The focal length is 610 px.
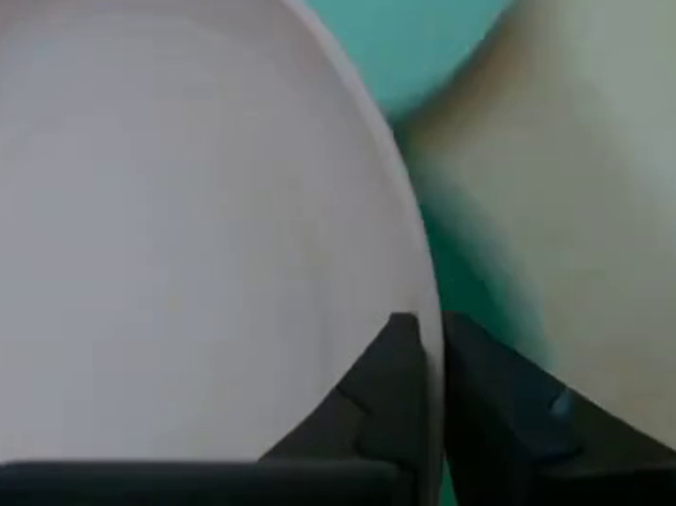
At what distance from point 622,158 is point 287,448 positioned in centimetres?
21.3

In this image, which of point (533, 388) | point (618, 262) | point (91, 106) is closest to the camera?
point (533, 388)

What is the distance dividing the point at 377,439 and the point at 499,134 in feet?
0.704

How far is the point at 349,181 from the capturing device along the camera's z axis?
11.4 centimetres

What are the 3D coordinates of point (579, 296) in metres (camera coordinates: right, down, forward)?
(0.093, 0.017, 0.230)

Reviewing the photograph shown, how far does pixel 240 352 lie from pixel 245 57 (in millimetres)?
60

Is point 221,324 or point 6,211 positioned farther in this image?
point 6,211

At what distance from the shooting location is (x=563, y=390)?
0.073 m

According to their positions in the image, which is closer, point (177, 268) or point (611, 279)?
point (177, 268)

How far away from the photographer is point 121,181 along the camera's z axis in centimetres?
13.8

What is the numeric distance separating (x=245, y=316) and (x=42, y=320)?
0.054m

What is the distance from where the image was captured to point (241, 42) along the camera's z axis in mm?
124

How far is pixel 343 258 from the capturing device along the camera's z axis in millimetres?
116

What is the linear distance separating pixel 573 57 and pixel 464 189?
7.1 cm

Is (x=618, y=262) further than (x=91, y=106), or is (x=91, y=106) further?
(x=618, y=262)

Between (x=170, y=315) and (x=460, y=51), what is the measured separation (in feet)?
0.620

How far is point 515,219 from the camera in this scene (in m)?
0.246

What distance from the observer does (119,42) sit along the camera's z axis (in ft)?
0.447

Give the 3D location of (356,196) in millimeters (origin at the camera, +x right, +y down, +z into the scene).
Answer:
(4, -11, 113)

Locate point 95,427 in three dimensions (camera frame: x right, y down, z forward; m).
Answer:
(-0.054, 0.039, 0.138)

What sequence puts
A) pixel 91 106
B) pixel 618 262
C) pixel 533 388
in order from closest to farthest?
pixel 533 388, pixel 91 106, pixel 618 262

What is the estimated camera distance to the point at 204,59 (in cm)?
12.9

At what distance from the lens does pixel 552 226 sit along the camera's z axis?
239mm
